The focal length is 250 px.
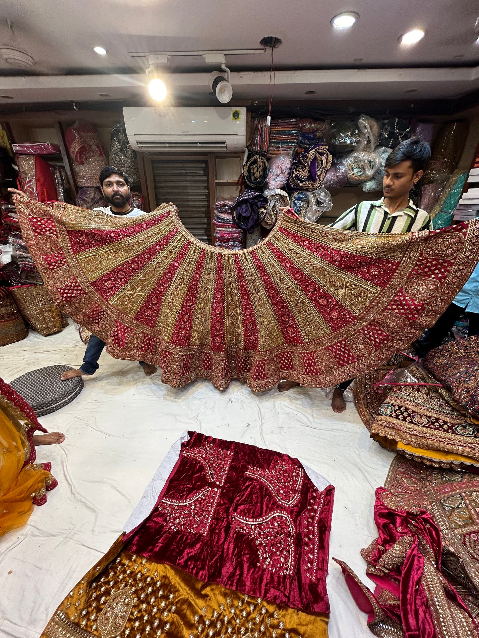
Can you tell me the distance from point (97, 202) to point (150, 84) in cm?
150

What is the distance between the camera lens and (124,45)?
187cm

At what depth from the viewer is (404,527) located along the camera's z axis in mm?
1061

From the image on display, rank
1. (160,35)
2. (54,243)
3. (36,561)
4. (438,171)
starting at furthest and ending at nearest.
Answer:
1. (438,171)
2. (160,35)
3. (54,243)
4. (36,561)

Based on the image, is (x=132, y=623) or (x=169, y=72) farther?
(x=169, y=72)

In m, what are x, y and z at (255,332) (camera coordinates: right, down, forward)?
(0.10, 0.09, 1.69)

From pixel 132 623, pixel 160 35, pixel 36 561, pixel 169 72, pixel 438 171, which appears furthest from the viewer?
pixel 438 171

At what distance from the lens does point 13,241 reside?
2857mm

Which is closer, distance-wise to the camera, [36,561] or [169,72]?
[36,561]

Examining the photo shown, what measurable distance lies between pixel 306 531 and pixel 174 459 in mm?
733

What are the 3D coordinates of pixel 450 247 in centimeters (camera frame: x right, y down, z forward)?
(98, -33, 117)

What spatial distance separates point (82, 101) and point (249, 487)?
12.8 ft

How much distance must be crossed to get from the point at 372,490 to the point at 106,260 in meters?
1.96

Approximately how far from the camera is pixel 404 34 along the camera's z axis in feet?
5.55

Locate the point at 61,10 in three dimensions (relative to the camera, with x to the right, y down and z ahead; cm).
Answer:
(-108, -187, 152)

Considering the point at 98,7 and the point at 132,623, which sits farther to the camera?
the point at 98,7

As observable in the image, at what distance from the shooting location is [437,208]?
263 cm

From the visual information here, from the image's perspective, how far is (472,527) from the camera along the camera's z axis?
3.26 ft

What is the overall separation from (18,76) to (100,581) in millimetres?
3813

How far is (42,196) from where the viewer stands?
2949 mm

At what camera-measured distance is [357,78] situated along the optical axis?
212 cm

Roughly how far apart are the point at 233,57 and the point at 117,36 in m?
0.85

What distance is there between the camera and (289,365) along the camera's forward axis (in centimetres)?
168
